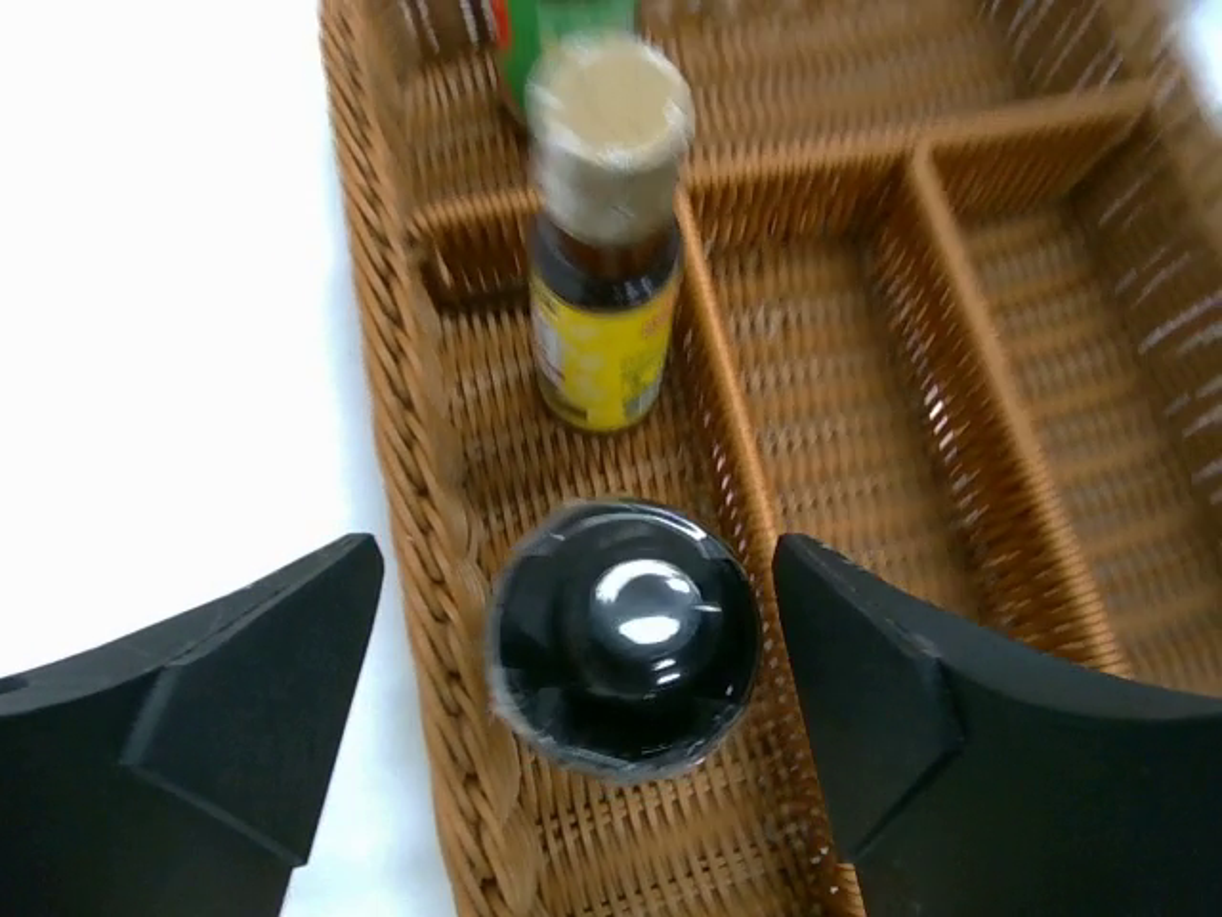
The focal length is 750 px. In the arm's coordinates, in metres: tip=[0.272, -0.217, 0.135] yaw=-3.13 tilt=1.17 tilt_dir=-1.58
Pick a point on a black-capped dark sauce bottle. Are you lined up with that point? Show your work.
Black-capped dark sauce bottle: pixel (625, 637)
Where the gripper would land, going straight down: (573, 554)
Gap right in the image ~ 0.010 m
Gap up in the image ~ -0.017 m
Image right, in the arm's axes = (cos(yaw), sin(yaw)) = (cos(-3.13), sin(-3.13)) = (-1.000, -0.012)
Image up, in the arm's axes = (-sin(yaw), cos(yaw)) = (0.012, -1.000)
Move = gap right * image right + gap up * image up = 0.010 * (-1.000, -0.012) + (-0.017) * (0.012, -1.000) = (-0.010, 0.017) m
Goal = tip + move = (0.272, -0.217) + (-0.010, 0.017) = (0.262, -0.200) m
Distance to move = sqrt((-0.010)**2 + 0.017**2) = 0.01972 m
Lined up (within 0.02 m)? 0.01972 < 0.02, so yes
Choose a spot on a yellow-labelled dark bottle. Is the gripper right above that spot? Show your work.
Yellow-labelled dark bottle: pixel (608, 249)
Where the gripper would land, going straight down: (573, 554)
Gap right in the image ~ 0.007 m
Gap up in the image ~ 0.065 m
Image right, in the arm's axes = (cos(yaw), sin(yaw)) = (cos(-3.13), sin(-3.13)) = (-1.000, -0.012)
Image up, in the arm's axes = (-sin(yaw), cos(yaw)) = (0.012, -1.000)
Move = gap right * image right + gap up * image up = 0.007 * (-1.000, -0.012) + 0.065 * (0.012, -1.000) = (-0.006, -0.065) m
Goal = tip + move = (0.272, -0.217) + (-0.006, -0.065) = (0.266, -0.282) m
Distance to move = sqrt((-0.006)**2 + (-0.065)**2) = 0.065 m
Lined up (within 0.02 m)? 0.065 >= 0.02, so no
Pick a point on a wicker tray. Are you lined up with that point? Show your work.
Wicker tray: pixel (411, 478)
Where the gripper would land, going straight down: (573, 554)
Gap right in the image ~ -0.048 m
Gap up in the image ~ 0.034 m
Image right, in the arm's axes = (cos(yaw), sin(yaw)) = (cos(-3.13), sin(-3.13)) = (-1.000, -0.012)
Image up, in the arm's axes = (-sin(yaw), cos(yaw)) = (0.012, -1.000)
Move = gap right * image right + gap up * image up = -0.048 * (-1.000, -0.012) + 0.034 * (0.012, -1.000) = (0.048, -0.033) m
Goal = tip + move = (0.272, -0.217) + (0.048, -0.033) = (0.320, -0.250) m
Distance to move = sqrt(0.048**2 + (-0.033)**2) = 0.058 m
Lined up (within 0.02 m)? 0.058 >= 0.02, so no
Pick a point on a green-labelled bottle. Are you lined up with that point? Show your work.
Green-labelled bottle: pixel (554, 29)
Where the gripper would land, going straight down: (573, 554)
Gap right in the image ~ -0.007 m
Gap up in the image ~ 0.175 m
Image right, in the arm's axes = (cos(yaw), sin(yaw)) = (cos(-3.13), sin(-3.13)) = (-1.000, -0.012)
Image up, in the arm's axes = (-sin(yaw), cos(yaw)) = (0.012, -1.000)
Move = gap right * image right + gap up * image up = -0.007 * (-1.000, -0.012) + 0.175 * (0.012, -1.000) = (0.009, -0.175) m
Goal = tip + move = (0.272, -0.217) + (0.009, -0.175) = (0.281, -0.392) m
Distance to move = sqrt(0.009**2 + (-0.175)**2) = 0.175 m
Lined up (within 0.02 m)? 0.175 >= 0.02, so no
